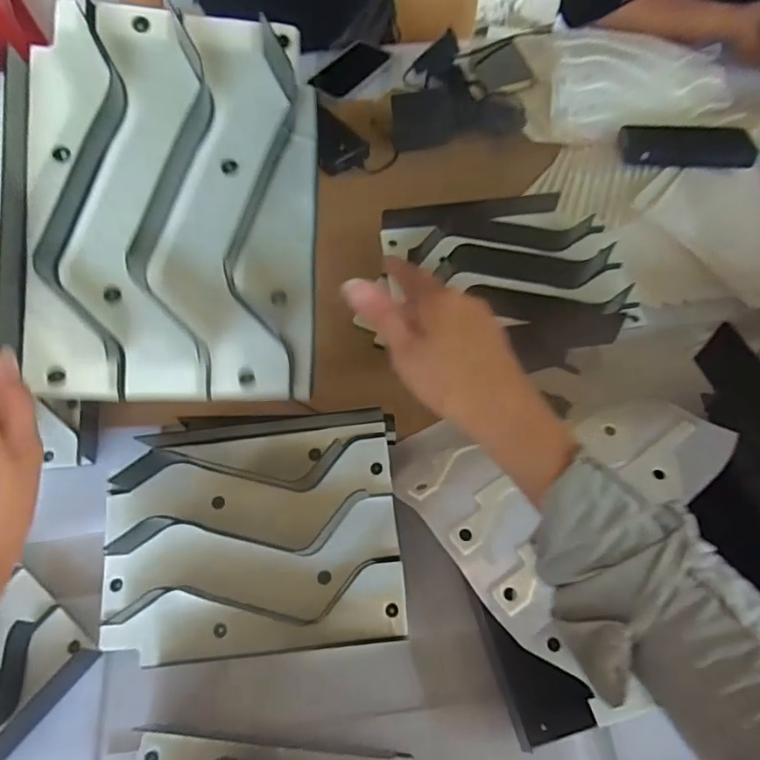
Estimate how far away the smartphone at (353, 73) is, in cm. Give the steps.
Edge pixels: (322, 92), (378, 47)
Actual size across the view ~ 11.3 cm
Size in pixels = sqrt((378 - 322)**2 + (92 - 47)**2) = 72 px
Focal length ~ 570 px
Distance = focal length * actual size / size in pixels = 570 * 11.3 / 72 = 89.5 cm
